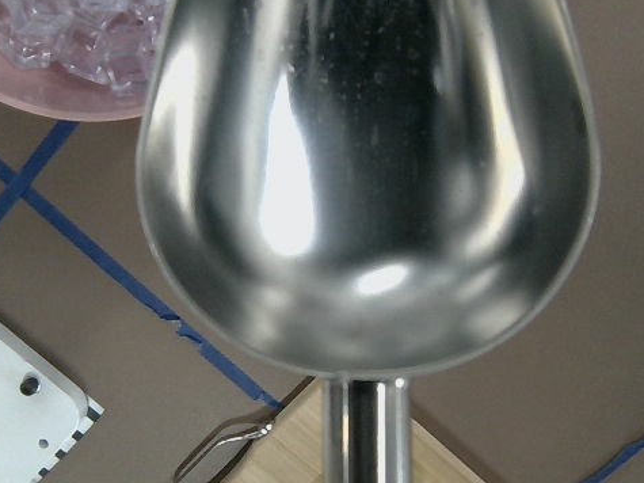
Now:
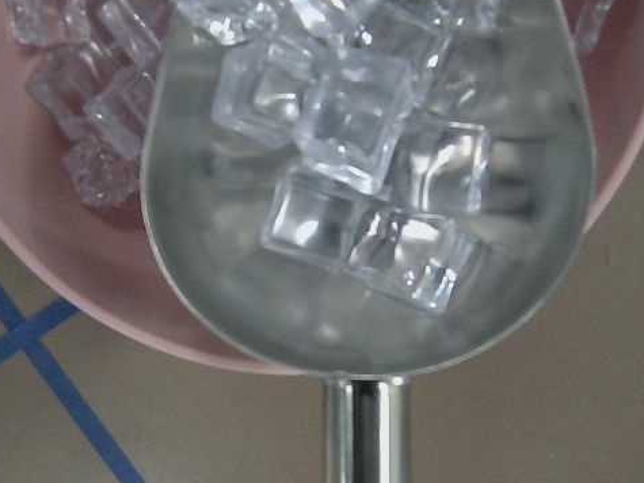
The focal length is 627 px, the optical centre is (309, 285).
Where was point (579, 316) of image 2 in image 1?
hidden
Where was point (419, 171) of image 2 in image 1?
out of view
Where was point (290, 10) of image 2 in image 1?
out of view
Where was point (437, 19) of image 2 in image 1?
out of view
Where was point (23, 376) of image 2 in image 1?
[26, 216]
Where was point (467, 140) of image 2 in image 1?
out of view
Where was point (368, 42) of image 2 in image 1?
out of view
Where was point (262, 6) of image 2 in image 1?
out of view
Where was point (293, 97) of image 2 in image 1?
out of view
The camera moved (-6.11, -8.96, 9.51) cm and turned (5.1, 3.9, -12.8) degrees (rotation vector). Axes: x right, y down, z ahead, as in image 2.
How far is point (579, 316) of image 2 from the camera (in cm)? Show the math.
In image 1: hidden, so can't triangulate
Depth ≈ 26.8 cm
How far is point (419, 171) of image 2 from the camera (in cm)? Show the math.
In image 1: out of view, so can't triangulate
Depth ≈ 13.0 cm
